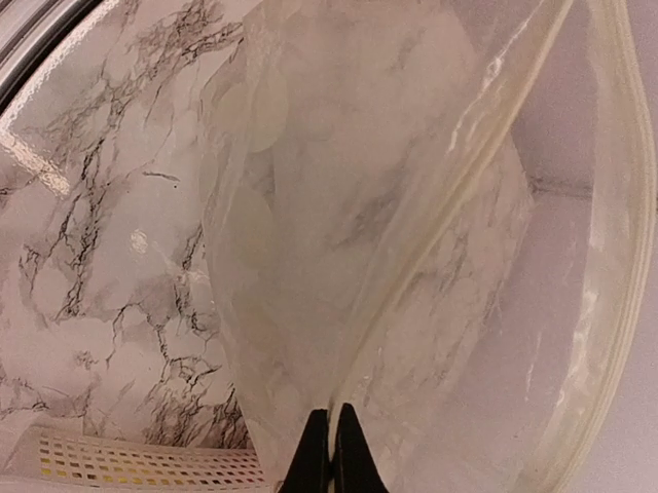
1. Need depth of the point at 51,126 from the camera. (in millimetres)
~176 mm
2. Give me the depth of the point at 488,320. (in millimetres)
~660 mm
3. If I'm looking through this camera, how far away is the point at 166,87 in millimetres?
~218 mm
